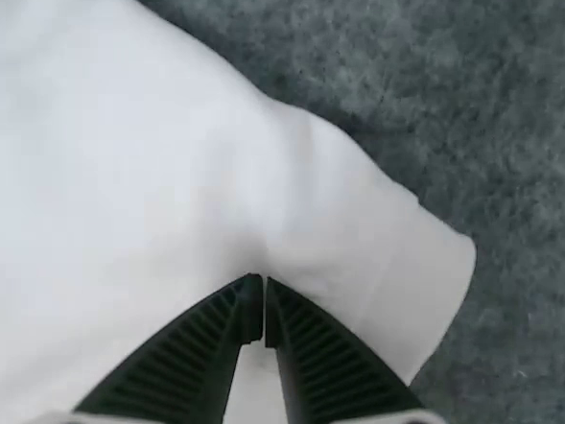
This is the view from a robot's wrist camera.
Compare point (x=313, y=70) with point (x=526, y=283): which one is closer to the camera?
Answer:
point (x=313, y=70)
Tell me by how much point (x=473, y=233) is farther from the camera than point (x=185, y=83). I need it in cm. Digits only.
Answer:
2.2
How far away does point (x=544, y=26) sit from the point where this was shot, in cm? Digits only.
Answer:
13.0
Tell me the distance from the viewpoint to point (x=16, y=35). I need it in cm. Digits only.
Answer:
11.2
How far does point (x=283, y=145) lie from the point of view of this shot, in cm? Digits only.
Answer:
11.6
